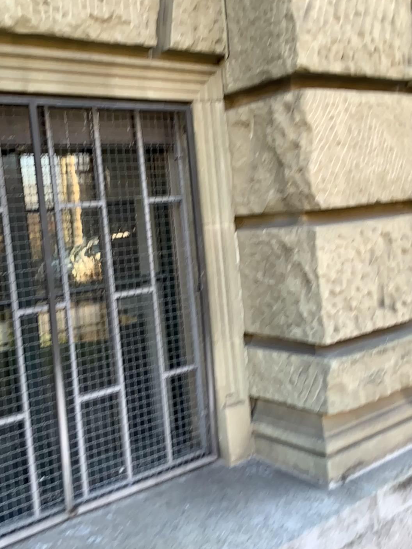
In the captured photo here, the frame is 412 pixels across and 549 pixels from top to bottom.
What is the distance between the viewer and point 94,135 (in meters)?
2.36

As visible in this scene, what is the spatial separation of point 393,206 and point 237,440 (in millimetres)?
1192

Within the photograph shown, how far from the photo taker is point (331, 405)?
7.84 ft

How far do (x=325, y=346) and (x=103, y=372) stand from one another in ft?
2.86

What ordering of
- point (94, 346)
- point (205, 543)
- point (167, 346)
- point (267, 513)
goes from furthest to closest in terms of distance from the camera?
point (167, 346) → point (94, 346) → point (267, 513) → point (205, 543)

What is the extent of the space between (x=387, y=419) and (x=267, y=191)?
1.09 metres

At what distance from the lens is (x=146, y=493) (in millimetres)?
2440

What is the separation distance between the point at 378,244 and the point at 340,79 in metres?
0.67

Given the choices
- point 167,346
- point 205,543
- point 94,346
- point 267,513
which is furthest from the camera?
point 167,346

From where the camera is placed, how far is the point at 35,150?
2.21 meters

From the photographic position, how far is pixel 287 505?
2.28 meters

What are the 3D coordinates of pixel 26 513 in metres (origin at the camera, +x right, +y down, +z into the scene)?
(-0.64, 0.85, 2.22)

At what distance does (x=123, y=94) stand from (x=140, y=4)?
13.4 inches

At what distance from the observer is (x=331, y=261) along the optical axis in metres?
2.34

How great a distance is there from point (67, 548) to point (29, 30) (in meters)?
1.71

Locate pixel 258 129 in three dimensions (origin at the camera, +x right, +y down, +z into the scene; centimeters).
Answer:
(21, -57, 243)

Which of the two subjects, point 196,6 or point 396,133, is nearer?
point 196,6

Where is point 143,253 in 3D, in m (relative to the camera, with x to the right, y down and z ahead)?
(-0.25, -0.09, 2.48)

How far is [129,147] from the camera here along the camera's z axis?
98.4 inches

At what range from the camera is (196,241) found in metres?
2.63

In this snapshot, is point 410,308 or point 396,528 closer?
point 396,528

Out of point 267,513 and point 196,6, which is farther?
point 196,6

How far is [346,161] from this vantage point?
2.42 m
